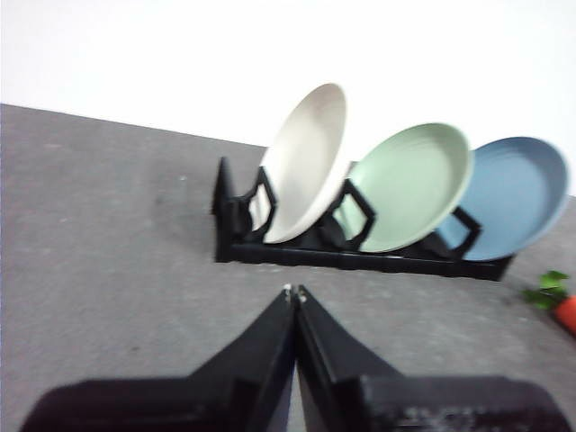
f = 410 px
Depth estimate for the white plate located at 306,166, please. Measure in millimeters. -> 502
